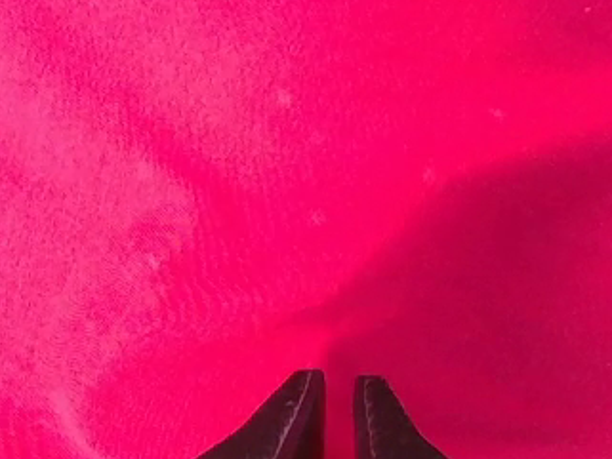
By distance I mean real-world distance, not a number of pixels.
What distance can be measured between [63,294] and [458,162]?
0.093m

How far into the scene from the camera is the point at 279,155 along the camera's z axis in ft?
0.526

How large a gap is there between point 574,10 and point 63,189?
113mm

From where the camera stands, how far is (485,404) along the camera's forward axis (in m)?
0.164

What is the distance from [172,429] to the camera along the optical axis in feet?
0.576

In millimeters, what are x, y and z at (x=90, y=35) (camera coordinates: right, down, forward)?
(-44, -39, 161)

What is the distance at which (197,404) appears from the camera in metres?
0.175

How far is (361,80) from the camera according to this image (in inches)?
6.20

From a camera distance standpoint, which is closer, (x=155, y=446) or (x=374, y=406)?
(x=374, y=406)

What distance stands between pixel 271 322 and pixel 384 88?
56mm

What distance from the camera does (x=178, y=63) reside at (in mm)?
159

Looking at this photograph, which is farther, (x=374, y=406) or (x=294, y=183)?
(x=294, y=183)

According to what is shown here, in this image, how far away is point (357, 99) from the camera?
0.518 feet

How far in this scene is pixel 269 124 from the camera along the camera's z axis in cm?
16.0

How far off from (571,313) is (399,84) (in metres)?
0.062

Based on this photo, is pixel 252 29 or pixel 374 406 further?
pixel 252 29

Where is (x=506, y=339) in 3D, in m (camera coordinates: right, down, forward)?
(0.045, 0.025, 0.162)

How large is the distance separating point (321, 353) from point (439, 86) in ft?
0.209

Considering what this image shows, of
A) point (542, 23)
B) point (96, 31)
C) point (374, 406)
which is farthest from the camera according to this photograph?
point (96, 31)

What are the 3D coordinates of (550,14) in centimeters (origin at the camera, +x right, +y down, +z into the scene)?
(4.5, -4.0, 13.9)

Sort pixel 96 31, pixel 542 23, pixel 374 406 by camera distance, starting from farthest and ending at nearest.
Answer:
pixel 96 31 > pixel 542 23 > pixel 374 406

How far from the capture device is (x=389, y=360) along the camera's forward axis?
0.166 m

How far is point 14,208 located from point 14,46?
35 mm
